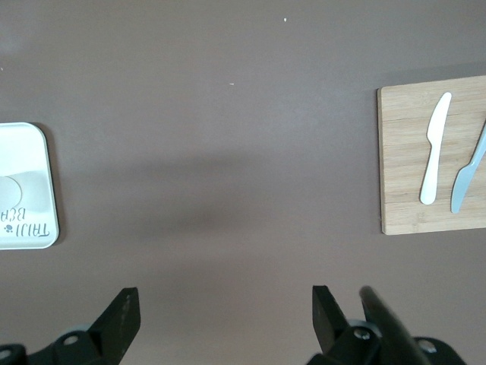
Question: need to line up on the board near (402,166), how much each way
Tell me briefly.
Answer: 26.4 centimetres to the right and 5.1 centimetres up, then it's aligned.

Question: Distance from the jaw tips to the board near (402,166) along the approach axis? Tell me briefly.
Answer: About 30.4 centimetres, forward only.

